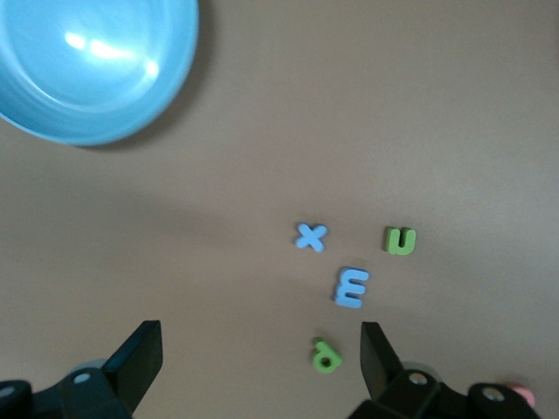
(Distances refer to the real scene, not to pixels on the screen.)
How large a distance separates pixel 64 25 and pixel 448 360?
456mm

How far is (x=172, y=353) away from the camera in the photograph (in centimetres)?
32.9

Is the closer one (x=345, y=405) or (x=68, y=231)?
(x=68, y=231)

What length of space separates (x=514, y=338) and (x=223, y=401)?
29.4 cm

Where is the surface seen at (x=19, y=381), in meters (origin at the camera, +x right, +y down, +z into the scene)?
(-0.079, 0.051, 0.102)

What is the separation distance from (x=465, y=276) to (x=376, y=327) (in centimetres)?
21.9

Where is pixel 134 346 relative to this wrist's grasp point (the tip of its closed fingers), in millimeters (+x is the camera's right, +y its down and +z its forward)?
(-45, -13, -39)

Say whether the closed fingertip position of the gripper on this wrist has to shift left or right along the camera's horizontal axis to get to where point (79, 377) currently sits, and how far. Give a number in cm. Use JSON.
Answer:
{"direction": "left", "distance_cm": 5.2}

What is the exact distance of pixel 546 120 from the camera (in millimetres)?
290

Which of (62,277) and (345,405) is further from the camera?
(345,405)

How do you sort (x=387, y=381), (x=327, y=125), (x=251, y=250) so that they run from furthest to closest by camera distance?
(x=251, y=250)
(x=327, y=125)
(x=387, y=381)

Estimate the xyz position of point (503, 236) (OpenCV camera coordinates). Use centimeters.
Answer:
(20.3, 2.2, 30.9)

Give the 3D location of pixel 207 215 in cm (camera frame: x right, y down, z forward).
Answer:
(-6.7, 0.2, 30.5)

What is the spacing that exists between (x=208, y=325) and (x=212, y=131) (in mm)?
181

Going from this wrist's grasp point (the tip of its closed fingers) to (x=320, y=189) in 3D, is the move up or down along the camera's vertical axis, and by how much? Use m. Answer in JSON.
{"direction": "up", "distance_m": 0.083}

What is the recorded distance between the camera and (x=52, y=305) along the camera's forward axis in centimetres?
32.0

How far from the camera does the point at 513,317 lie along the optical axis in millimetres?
323

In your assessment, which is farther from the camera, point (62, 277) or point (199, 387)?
point (199, 387)

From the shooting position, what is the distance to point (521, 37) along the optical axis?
278mm

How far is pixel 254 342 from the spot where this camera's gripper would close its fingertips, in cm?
17.6

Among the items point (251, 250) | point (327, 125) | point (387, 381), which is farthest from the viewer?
point (251, 250)

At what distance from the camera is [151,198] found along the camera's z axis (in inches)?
11.89

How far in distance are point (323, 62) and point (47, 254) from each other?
302 millimetres

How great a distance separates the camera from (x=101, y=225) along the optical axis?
0.307 m

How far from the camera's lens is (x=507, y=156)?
0.970 ft

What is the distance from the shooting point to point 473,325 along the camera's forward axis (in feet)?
1.065

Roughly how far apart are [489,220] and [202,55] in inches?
11.47
